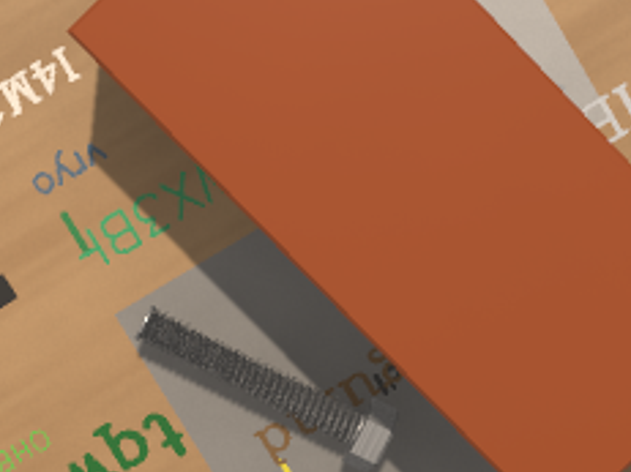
(1) In this picture, how far from the camera is the surface at (x=206, y=96)?
Options: 131mm | 233mm
Solution: 233mm
(2) the depth at the block at (x=422, y=170)?
Options: 78mm | 135mm | 403mm | 233mm
Solution: 233mm
(3) What is the depth value of the bolt at (x=279, y=388)?
Options: 548mm | 264mm
Solution: 264mm
